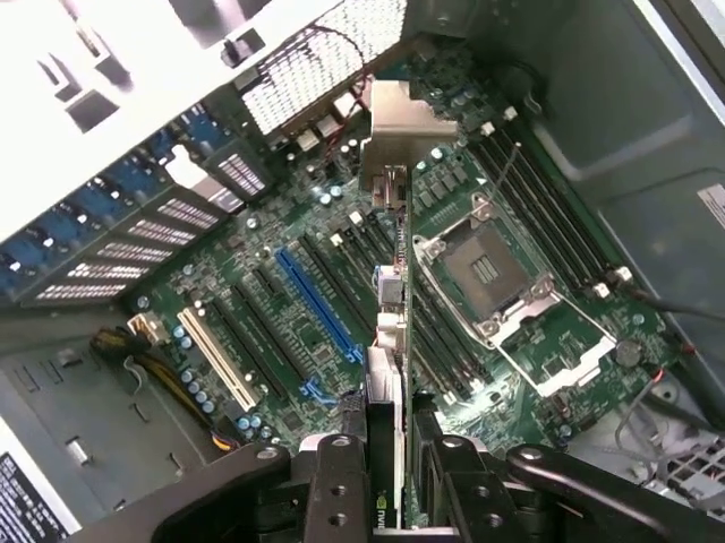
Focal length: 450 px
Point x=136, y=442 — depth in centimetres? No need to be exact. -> 25
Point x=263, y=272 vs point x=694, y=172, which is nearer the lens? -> point x=694, y=172
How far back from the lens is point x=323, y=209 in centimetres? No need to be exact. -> 33
